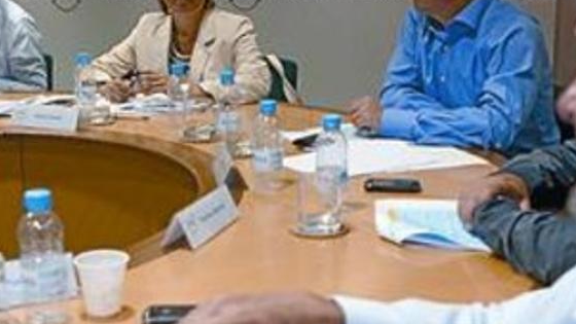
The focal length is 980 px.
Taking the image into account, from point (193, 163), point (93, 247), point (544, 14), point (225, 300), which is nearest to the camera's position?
point (225, 300)

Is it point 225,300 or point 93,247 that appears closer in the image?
point 225,300

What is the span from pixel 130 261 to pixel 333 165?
50cm

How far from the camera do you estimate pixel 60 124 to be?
10.2 feet

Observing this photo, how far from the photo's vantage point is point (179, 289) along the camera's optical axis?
162 centimetres

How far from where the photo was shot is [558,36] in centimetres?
479

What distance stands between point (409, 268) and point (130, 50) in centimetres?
257

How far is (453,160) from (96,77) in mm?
1754

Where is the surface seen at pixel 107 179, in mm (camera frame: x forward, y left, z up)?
(3072, 549, -55)

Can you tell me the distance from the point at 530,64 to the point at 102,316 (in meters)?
1.77

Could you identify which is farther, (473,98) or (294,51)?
(294,51)

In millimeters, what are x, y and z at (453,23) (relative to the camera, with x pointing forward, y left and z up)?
(2999, -508, 427)

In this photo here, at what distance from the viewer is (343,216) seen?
2.01 meters

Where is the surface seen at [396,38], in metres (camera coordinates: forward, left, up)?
(4.95, -0.55, 0.62)

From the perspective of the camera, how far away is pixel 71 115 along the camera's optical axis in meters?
3.14

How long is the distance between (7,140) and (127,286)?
165 centimetres

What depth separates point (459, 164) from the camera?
2.45m

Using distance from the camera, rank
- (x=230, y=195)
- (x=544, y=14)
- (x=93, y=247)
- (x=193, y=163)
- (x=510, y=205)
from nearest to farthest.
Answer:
(x=510, y=205) < (x=230, y=195) < (x=193, y=163) < (x=93, y=247) < (x=544, y=14)

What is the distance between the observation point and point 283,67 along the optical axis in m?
3.92

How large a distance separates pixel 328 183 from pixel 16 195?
1495mm

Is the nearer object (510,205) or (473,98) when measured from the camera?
(510,205)

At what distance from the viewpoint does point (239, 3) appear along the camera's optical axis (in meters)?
5.19

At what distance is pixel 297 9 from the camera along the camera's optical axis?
511cm
